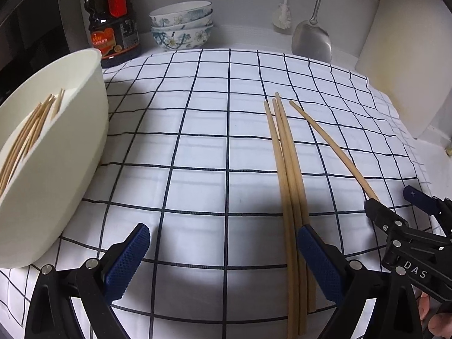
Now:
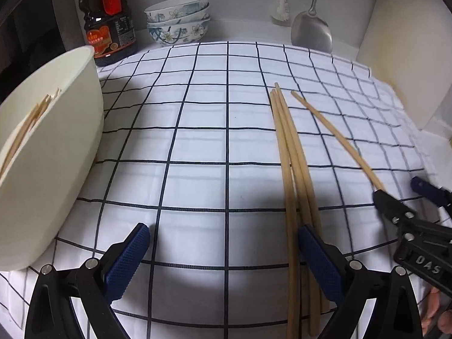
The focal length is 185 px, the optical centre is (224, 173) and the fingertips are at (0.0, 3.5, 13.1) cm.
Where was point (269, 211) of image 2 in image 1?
[266, 216]
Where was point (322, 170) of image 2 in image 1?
[317, 178]
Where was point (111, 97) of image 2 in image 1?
[115, 100]
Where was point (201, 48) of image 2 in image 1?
[204, 54]
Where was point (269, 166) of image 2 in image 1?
[267, 173]
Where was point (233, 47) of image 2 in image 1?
[235, 54]
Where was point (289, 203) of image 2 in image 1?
[286, 208]
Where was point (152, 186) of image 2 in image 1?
[156, 190]
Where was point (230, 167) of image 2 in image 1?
[230, 174]
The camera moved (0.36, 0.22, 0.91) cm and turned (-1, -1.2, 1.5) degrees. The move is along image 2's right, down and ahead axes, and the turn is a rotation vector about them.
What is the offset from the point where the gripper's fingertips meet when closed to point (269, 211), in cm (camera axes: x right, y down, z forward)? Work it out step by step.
In image 1: (266, 216)
Lens distortion: small
Corrected for the turn = (266, 216) rotated by (1, 1.2, -1.5) degrees = (271, 212)
Parallax in x = 271 - 269 = 2 px, too small to triangulate
Estimated depth ≈ 12.4 cm
Right of the camera ≈ 3.1 cm
Down from the camera ≈ 2.7 cm
From the fingertips = (right, down, depth) - fingertips = (3.1, 2.7, 12.4) - (0.0, 3.5, 13.1) = (3.1, -0.8, -0.7) cm
If I closed now, would that point be between the fingertips? maybe
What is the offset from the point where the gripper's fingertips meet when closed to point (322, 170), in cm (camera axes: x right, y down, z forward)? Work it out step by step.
In image 1: (317, 178)
Lens distortion: too large to triangulate
Estimated depth ≈ 14.4 cm
Right of the camera ≈ 8.5 cm
Down from the camera ≈ -0.3 cm
From the fingertips = (right, down, depth) - fingertips = (8.5, -0.3, 14.4) - (0.0, 3.5, 13.1) = (8.5, -3.8, 1.3) cm
If I closed now, would that point be between the fingertips? no
